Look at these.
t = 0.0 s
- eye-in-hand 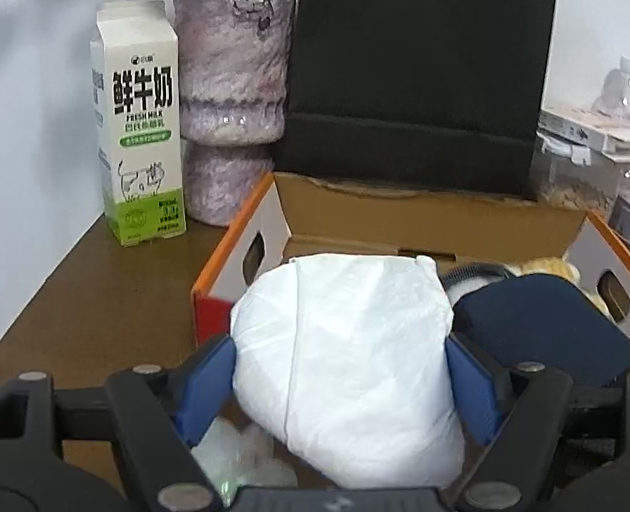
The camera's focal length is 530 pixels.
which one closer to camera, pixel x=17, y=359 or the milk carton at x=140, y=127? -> pixel x=17, y=359
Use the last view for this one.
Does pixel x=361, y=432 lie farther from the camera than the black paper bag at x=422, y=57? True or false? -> false
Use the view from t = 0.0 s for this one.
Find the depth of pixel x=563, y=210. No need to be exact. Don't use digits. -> forty-eight centimetres
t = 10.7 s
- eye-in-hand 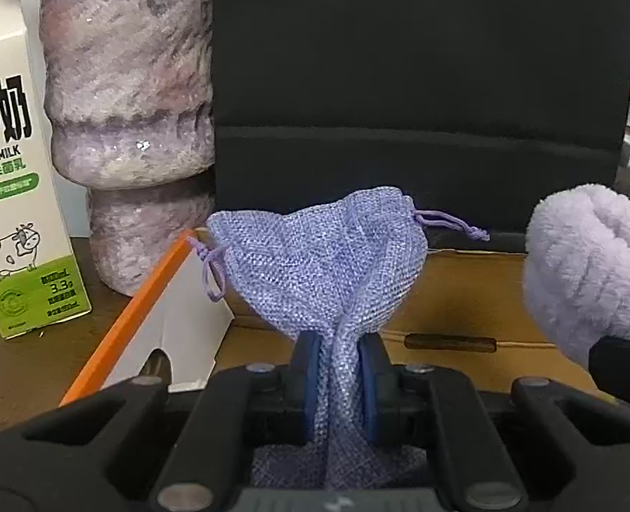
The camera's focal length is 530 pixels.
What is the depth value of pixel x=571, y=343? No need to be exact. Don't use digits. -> sixteen centimetres
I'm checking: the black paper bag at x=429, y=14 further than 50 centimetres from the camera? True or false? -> false
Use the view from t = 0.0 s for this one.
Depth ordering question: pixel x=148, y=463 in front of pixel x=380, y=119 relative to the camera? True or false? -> true
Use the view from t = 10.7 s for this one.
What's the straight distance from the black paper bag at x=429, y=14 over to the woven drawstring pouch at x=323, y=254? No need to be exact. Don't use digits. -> sixteen centimetres
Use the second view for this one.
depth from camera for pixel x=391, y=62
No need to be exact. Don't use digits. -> twenty-eight centimetres
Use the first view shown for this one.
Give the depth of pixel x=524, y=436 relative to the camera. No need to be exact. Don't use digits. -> eight centimetres
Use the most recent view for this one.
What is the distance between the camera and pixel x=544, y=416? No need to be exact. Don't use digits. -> eight centimetres
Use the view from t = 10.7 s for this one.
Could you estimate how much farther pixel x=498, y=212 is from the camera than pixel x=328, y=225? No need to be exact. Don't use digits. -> eleven centimetres
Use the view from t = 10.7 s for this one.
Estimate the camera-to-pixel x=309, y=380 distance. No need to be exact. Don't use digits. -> eleven centimetres
